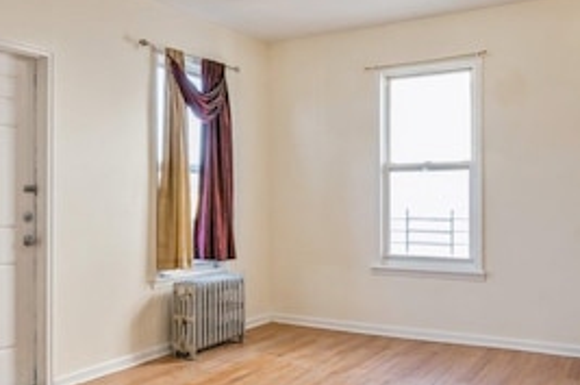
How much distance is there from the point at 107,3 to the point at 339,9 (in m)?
1.88

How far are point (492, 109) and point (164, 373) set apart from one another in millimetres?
3285

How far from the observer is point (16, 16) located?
3.76 m

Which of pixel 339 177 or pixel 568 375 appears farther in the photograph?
pixel 339 177

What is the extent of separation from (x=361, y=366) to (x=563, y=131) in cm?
235

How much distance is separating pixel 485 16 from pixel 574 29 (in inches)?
26.7

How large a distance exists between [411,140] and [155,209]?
2.35m

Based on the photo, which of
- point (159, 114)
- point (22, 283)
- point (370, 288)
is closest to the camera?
point (22, 283)

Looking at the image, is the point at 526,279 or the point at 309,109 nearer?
the point at 526,279

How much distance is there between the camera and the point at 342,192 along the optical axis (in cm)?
598

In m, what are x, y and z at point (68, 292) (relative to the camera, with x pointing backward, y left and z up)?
(-4.05, 1.45, -0.66)

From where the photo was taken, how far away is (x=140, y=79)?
4.71 meters

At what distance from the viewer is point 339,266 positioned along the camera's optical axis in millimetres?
5965

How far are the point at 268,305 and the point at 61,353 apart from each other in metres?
2.59

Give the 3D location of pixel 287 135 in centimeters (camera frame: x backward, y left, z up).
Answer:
(-626, 4, 54)

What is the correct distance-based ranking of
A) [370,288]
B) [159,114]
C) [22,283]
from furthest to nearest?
1. [370,288]
2. [159,114]
3. [22,283]

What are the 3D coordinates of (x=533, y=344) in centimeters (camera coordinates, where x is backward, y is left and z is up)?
(-509, -188, -120)

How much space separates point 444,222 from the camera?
18.2 feet

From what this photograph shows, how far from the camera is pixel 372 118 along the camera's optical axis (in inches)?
230

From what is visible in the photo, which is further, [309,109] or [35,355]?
[309,109]

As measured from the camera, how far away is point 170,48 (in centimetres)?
495

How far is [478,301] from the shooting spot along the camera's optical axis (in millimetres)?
5315

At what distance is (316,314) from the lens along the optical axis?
6.07m
